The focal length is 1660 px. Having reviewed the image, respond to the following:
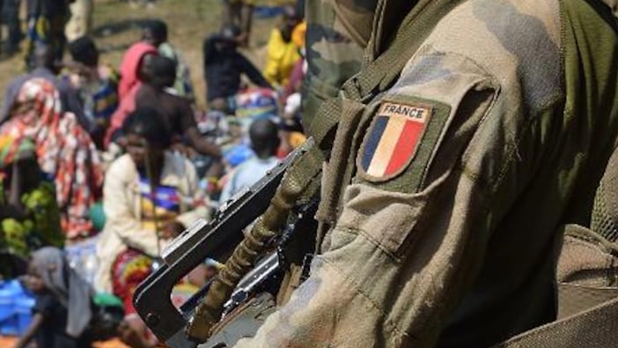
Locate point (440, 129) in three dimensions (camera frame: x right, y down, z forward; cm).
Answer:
(16, -5, 201)

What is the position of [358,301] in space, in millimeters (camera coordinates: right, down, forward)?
(62, 159, 2076)

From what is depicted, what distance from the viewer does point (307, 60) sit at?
3844 millimetres

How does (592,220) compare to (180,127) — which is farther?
(180,127)

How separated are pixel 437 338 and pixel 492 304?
0.09 metres

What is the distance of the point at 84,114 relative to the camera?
10.5 meters

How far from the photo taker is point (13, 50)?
51.0 ft

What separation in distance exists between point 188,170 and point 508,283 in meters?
6.26

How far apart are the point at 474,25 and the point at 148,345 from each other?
5.74m

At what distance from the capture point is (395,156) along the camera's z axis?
80.8 inches

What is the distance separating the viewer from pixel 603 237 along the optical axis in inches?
84.4

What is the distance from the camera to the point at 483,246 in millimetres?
2102

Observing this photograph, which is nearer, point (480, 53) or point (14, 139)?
point (480, 53)

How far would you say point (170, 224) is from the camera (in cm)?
799

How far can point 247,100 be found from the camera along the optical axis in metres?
11.4

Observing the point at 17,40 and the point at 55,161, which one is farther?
the point at 17,40

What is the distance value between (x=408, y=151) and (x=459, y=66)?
0.41ft

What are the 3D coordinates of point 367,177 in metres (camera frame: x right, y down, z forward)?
(0.07, 0.00, 2.07)

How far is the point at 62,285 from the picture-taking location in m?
7.54

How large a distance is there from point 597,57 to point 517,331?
377mm

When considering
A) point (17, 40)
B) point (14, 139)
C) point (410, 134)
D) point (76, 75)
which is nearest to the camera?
point (410, 134)

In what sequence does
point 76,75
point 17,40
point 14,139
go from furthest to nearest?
1. point 17,40
2. point 76,75
3. point 14,139

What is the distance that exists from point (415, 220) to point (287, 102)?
28.5 ft
